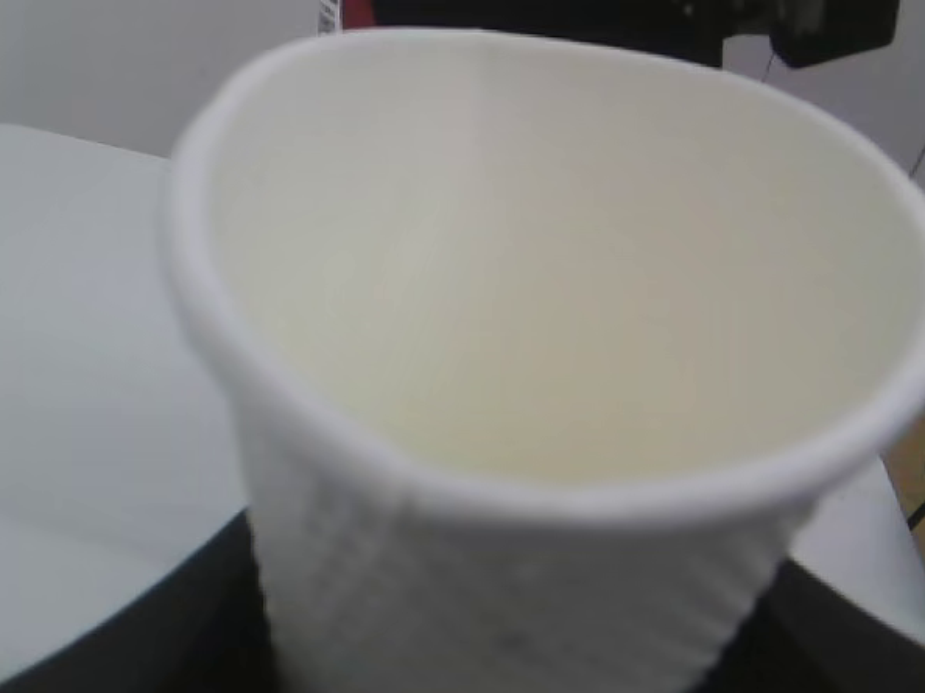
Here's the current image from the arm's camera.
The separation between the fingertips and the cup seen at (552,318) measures 4.0 centimetres.
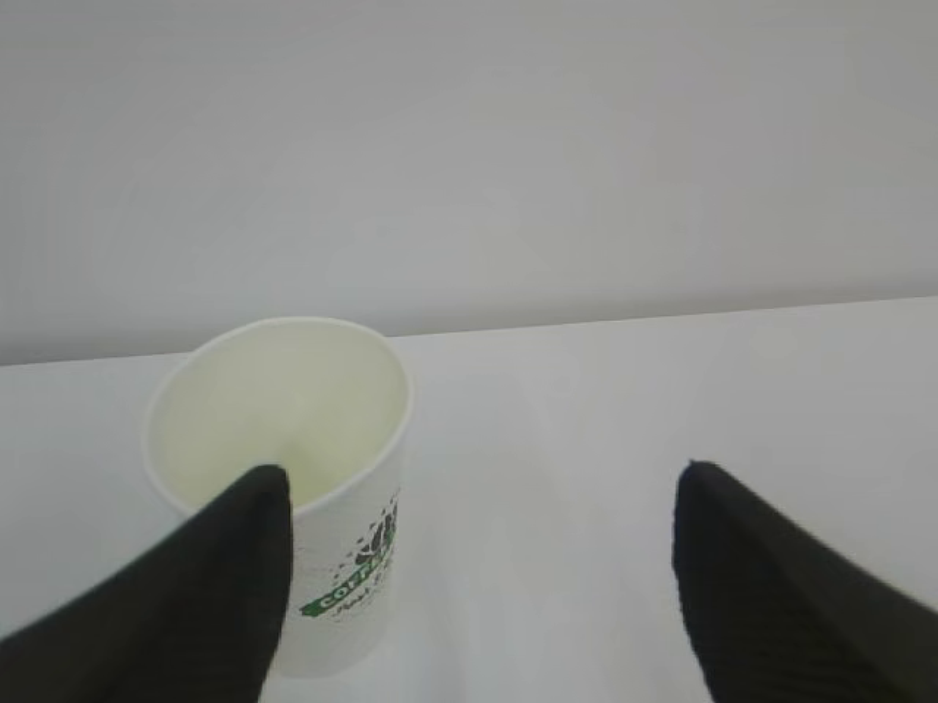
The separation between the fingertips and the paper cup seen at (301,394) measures 16.8 centimetres.
